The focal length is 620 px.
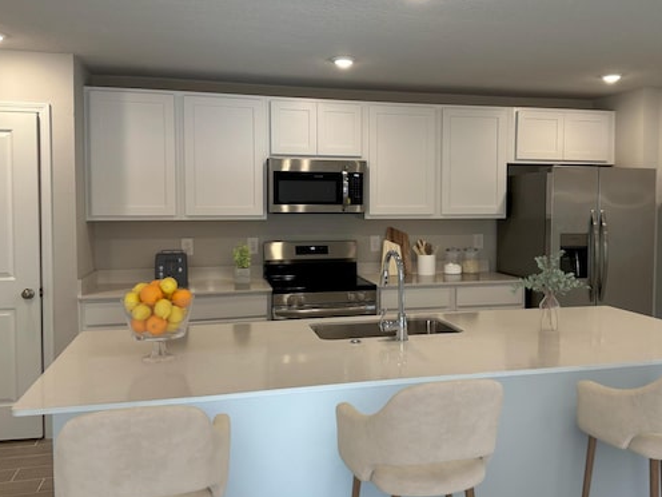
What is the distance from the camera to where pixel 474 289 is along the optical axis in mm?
4633

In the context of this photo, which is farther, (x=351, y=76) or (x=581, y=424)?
(x=351, y=76)

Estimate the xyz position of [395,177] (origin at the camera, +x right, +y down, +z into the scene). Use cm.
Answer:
(50, -55, 468)

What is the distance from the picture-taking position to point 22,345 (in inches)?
155

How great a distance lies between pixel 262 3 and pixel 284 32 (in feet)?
1.61

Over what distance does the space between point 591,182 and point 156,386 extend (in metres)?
3.52

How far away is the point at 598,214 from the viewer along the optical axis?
4.40m

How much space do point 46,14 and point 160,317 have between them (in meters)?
1.78

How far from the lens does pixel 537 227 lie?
178 inches

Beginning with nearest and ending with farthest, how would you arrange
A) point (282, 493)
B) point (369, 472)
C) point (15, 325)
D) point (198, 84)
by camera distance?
point (369, 472), point (282, 493), point (15, 325), point (198, 84)

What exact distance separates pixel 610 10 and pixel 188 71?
9.05ft

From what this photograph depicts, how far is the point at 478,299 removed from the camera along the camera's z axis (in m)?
4.65

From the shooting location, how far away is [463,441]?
189 centimetres

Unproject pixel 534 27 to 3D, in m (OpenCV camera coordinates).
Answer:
(1.05, -1.14, 3.09)

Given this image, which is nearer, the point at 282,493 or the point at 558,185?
the point at 282,493

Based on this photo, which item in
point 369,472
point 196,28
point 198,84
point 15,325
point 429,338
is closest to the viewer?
point 369,472

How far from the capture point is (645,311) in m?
4.52

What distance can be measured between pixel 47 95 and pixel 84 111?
1.00ft

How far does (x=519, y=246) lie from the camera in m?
4.81

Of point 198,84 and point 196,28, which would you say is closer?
point 196,28

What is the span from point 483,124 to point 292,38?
200 centimetres

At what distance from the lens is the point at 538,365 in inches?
88.6

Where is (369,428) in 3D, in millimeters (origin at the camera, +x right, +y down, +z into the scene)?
(117, 542, 1888)
